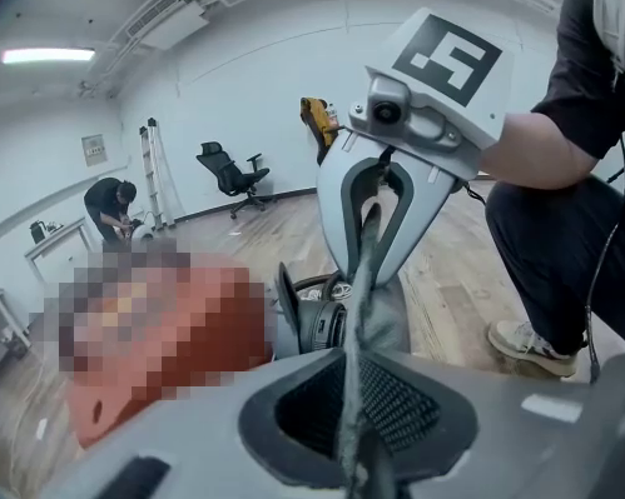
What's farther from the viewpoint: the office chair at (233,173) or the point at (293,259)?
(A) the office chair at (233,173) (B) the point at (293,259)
(A)
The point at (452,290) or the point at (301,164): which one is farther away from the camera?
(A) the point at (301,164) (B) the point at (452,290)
(A)
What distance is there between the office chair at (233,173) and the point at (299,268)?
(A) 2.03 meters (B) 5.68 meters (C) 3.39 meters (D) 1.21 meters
(A)
